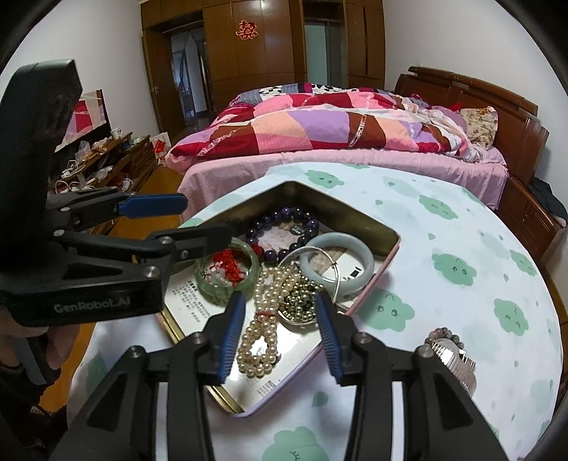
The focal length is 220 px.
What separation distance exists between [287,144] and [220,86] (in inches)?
103.86

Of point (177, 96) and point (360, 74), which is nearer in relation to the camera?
point (360, 74)

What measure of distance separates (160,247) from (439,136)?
1317mm

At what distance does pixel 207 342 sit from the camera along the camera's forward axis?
75mm

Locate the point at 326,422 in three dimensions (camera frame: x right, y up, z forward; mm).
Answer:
(34, -125, 110)

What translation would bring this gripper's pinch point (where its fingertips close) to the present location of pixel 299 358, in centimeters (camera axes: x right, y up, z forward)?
(1.5, -5.0, 1.6)

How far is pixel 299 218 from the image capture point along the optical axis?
0.258 metres

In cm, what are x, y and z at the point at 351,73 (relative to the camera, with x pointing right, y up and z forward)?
(107.0, 241.8, 229.6)

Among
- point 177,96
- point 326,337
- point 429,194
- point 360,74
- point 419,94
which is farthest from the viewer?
point 177,96

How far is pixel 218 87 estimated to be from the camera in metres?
2.460

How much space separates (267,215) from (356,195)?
13.6cm

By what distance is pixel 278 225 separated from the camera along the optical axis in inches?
10.16

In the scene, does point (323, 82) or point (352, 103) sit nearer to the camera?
point (352, 103)

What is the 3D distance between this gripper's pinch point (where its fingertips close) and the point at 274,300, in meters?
0.038

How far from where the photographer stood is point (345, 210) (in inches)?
8.54

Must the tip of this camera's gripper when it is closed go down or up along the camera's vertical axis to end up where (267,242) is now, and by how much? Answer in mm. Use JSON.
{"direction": "up", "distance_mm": 36}

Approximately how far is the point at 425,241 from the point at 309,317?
0.588ft

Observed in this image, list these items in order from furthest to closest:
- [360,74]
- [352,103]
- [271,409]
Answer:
[360,74], [352,103], [271,409]

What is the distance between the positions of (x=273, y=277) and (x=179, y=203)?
0.102 m

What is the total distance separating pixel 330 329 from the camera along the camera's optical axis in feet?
0.291

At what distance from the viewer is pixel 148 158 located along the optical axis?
182.7cm

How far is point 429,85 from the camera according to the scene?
136.4 centimetres

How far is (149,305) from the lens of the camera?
0.243 ft

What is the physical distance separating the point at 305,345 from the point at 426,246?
7.32 inches

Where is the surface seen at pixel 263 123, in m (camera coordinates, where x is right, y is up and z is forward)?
(-0.055, 0.481, 0.790)

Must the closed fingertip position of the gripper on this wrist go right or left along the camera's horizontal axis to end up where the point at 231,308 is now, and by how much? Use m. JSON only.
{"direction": "left", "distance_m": 0.023}

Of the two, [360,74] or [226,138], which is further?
[360,74]
